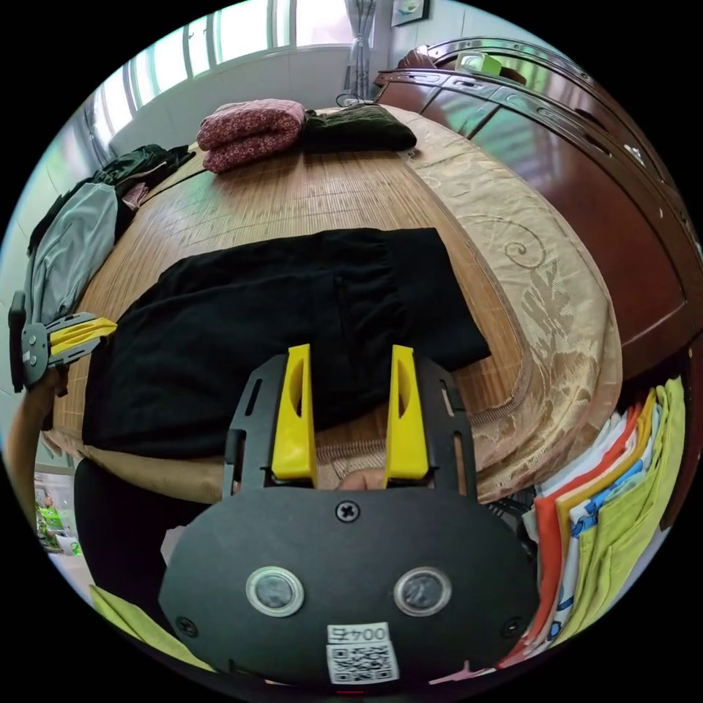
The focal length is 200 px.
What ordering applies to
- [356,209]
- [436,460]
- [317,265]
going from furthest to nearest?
1. [356,209]
2. [317,265]
3. [436,460]

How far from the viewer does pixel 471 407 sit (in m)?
0.166

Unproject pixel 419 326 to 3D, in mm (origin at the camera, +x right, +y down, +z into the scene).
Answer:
(59, -27, 176)

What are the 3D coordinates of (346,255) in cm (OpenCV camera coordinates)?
(-0.7, -10.9, 20.3)

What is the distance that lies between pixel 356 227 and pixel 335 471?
0.287 metres

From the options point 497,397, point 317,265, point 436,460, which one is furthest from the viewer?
point 317,265

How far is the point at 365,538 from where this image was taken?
0.039m

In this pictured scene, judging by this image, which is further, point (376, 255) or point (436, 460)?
point (376, 255)

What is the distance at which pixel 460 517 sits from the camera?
0.135ft

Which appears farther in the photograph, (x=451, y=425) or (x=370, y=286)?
(x=370, y=286)

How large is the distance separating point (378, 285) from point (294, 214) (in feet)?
0.653

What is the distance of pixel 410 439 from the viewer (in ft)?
0.228

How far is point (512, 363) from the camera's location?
177mm

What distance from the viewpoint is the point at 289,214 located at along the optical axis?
0.851 feet

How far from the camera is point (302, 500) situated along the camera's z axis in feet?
0.154

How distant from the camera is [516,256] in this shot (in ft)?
0.704

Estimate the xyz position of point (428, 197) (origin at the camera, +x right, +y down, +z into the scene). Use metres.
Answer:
(0.132, -0.279, 0.280)

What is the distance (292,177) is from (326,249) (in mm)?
279

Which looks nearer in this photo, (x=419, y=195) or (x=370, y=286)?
(x=370, y=286)

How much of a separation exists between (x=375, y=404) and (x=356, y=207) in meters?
0.285

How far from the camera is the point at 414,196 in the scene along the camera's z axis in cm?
28.0

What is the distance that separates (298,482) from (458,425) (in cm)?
6.5

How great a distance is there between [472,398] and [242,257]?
28.4 centimetres
